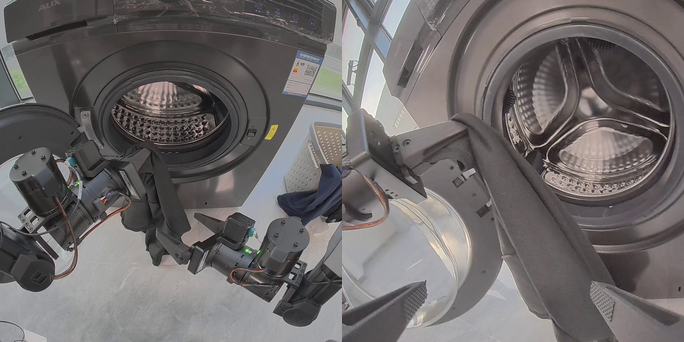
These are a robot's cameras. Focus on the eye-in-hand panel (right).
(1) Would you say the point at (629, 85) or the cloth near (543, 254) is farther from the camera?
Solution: the point at (629, 85)
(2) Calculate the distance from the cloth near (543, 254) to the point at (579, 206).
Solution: 24.7 cm
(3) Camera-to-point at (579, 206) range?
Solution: 35.0 cm
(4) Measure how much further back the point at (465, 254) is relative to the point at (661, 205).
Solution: 11.8 cm
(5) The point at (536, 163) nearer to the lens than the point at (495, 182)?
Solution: nope
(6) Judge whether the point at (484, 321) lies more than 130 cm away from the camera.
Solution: nope
